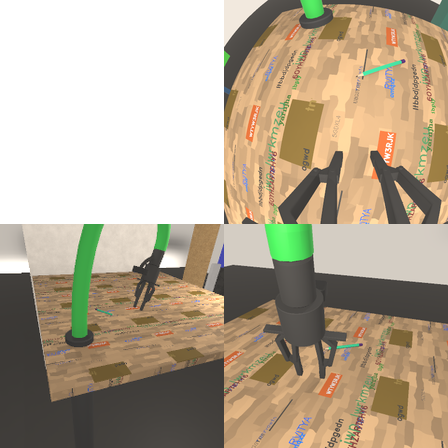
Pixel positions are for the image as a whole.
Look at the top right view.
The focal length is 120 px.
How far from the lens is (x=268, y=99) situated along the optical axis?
7.60 inches

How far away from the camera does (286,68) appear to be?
205 millimetres

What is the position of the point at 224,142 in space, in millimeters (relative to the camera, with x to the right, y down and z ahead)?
(-291, 76, 193)

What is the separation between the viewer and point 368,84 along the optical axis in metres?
0.171

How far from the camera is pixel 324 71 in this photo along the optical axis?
189mm

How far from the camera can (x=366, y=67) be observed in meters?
0.180

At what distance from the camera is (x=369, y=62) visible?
0.181 m

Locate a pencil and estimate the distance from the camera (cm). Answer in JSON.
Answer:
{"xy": [381, 67], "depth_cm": 16.9}

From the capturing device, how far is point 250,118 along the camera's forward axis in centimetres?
19.1

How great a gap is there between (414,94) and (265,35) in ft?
1.405

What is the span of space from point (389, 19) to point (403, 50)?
0.125m

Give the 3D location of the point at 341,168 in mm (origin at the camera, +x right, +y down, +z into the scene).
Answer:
(6, 78, 147)

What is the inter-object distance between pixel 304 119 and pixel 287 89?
0.067m

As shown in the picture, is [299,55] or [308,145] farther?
[299,55]

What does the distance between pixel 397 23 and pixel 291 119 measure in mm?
326

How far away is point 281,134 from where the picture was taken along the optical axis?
0.565 feet

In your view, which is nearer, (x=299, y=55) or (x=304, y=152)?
(x=304, y=152)
